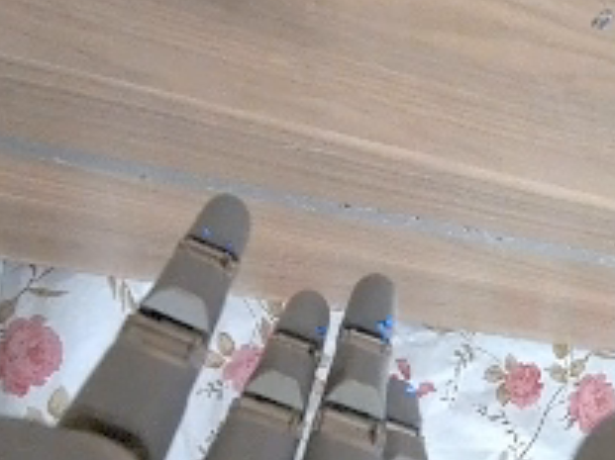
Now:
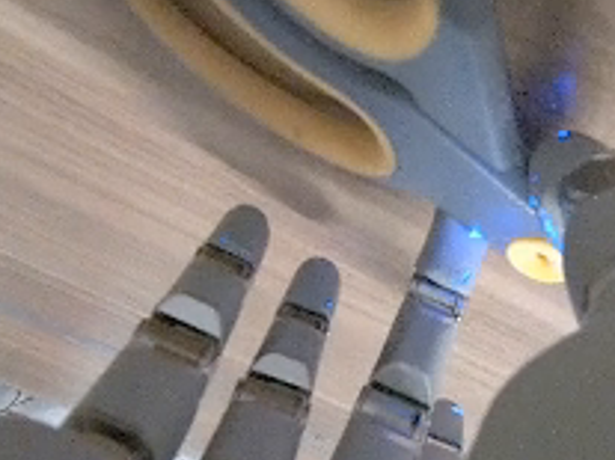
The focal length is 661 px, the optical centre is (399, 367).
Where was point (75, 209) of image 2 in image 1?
out of view
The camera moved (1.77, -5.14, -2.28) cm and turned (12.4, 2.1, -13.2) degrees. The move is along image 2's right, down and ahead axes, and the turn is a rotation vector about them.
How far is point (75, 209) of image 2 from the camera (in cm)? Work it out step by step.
In image 1: out of view, so can't triangulate
Estimated depth ≈ 24.7 cm
